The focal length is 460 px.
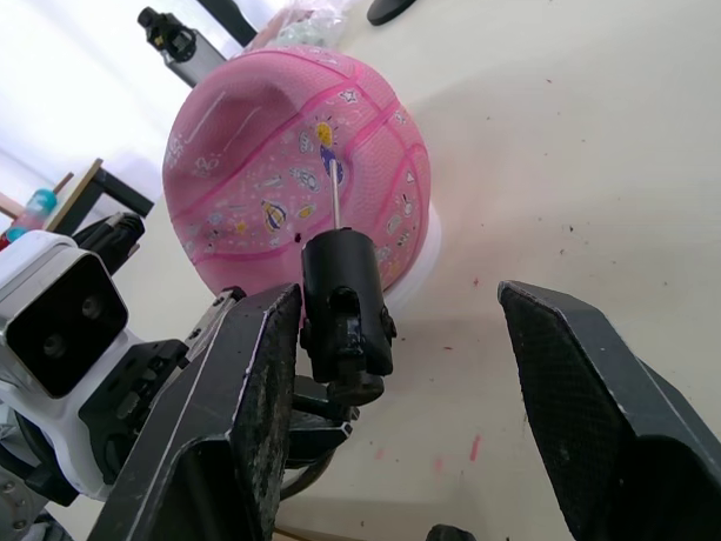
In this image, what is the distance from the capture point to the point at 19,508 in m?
0.229

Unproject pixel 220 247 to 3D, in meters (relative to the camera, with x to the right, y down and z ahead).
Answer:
(-0.097, -0.016, 0.315)

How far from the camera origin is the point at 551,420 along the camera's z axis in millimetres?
78

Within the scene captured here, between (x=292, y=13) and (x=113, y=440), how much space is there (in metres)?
0.656

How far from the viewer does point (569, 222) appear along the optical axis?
0.768 ft

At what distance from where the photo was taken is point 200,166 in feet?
0.989

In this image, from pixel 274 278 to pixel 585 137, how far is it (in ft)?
0.660

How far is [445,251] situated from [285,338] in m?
0.212

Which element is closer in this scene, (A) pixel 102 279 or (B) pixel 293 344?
(B) pixel 293 344

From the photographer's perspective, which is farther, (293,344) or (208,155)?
(208,155)

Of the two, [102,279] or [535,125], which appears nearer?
[102,279]

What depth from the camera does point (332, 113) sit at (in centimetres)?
21.7

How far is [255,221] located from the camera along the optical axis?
315 millimetres

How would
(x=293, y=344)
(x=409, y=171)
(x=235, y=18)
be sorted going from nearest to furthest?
(x=293, y=344) < (x=409, y=171) < (x=235, y=18)

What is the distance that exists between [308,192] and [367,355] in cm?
20.4

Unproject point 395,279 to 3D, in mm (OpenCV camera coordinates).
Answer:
(20, 5, 268)

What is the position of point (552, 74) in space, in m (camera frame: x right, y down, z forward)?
(0.129, -0.131, 0.305)

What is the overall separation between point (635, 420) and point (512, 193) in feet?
0.760

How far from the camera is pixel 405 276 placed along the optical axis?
27.8 centimetres

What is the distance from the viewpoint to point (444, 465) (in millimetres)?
206

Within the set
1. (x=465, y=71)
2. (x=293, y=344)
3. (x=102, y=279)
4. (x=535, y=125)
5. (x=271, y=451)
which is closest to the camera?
(x=271, y=451)

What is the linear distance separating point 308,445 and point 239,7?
103.6cm

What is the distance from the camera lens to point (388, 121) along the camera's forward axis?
22.8 cm
